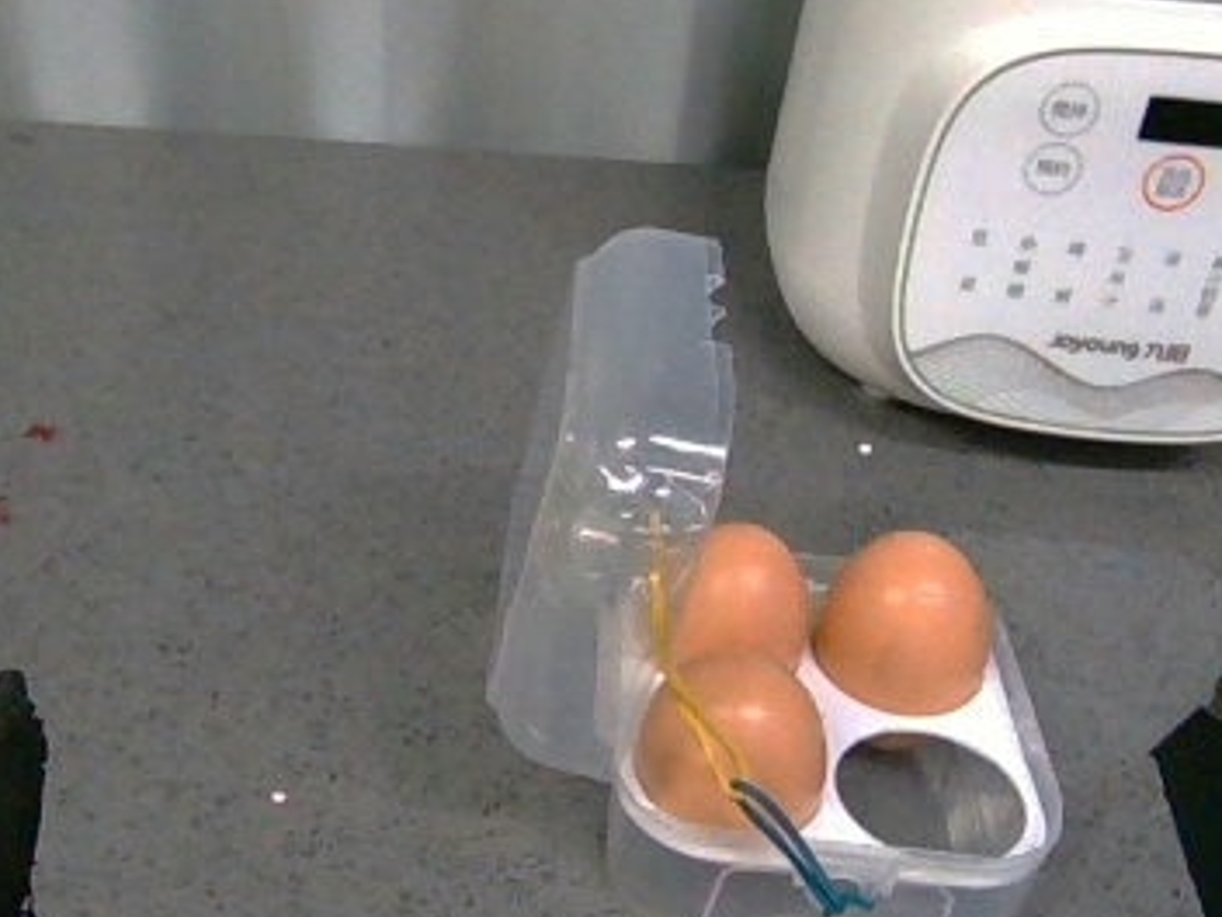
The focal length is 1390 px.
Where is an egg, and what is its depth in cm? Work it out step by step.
Position in the image: (904, 637)
Endpoints: (823, 602), (992, 644)
Size in the image = sqrt((992 - 823)**2 + (644 - 602)**2) = 174 px
Physical size ~ 4.0 cm
Distance = focal length * physical size / size in the image = 1390 * 4.0 / 174 = 32.0 cm
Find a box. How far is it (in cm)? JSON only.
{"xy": [935, 828], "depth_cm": 31.5}
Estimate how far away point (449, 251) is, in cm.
63.0
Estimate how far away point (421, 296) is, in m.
0.59
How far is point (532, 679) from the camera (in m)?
0.29
